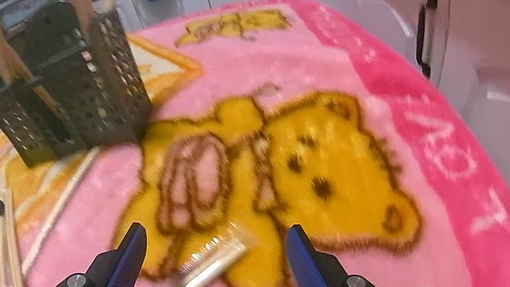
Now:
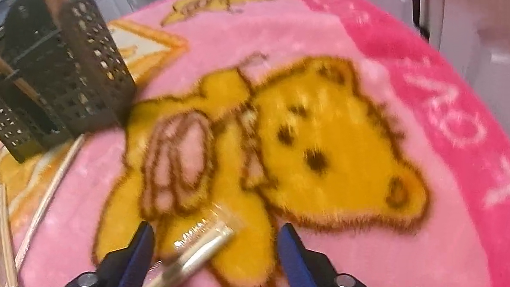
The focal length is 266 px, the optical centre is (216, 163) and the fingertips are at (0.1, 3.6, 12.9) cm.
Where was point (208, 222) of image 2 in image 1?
[224, 239]
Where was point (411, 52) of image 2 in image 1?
[413, 90]
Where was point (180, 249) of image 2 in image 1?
[196, 262]
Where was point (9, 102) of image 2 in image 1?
[26, 107]
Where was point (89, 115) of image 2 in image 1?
[106, 129]
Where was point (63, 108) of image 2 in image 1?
[80, 120]
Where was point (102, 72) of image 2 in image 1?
[123, 89]
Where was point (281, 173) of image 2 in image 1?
[290, 198]
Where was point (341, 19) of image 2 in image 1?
[349, 54]
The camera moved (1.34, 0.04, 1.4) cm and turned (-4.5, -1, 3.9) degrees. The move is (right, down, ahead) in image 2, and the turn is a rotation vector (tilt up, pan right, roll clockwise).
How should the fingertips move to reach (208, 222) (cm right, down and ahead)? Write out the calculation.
Match in image 1: (224, 239)
Lens distortion: small
With the camera's turn undone = (224, 239) rotated by (4.5, 1, -3.9) degrees = (233, 216)
Disparity in x = 233 - 208 = 25 px
Pixels from centre = 233 - 216 = 17 px
Depth = (focal length × move right - pixels from centre × move ahead) / disparity = (266 × 1.34 - 17 × 1.4) / 25 = (356.44 - 23.8) / 25 = 332.64 / 25 = 13.3 cm
Right of the camera = (x - centre x) × depth / focal length = (208 - 216) × 13.3 / 266 = -0.4 cm
Down from the camera = (y - centre y) × depth / focal length = (222 - 163) × 13.3 / 266 = 3.0 cm
Offset = (right, down, depth) - fingertips = (-0.4, 3.0, 13.3) - (0.1, 3.6, 12.9) = (-0.5, -0.6, 0.4) cm
Between the fingers? maybe
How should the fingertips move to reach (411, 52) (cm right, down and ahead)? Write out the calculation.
Match in image 1: (413, 90)
Lens distortion: too large to triangulate
Depth by eye ≈ 17.2 cm
Right of the camera ≈ 17.3 cm
Down from the camera ≈ -9.8 cm
Offset = (right, down, depth) - fingertips = (17.3, -9.8, 17.2) - (0.1, 3.6, 12.9) = (17.2, -13.4, 4.3) cm
Between the fingers? no
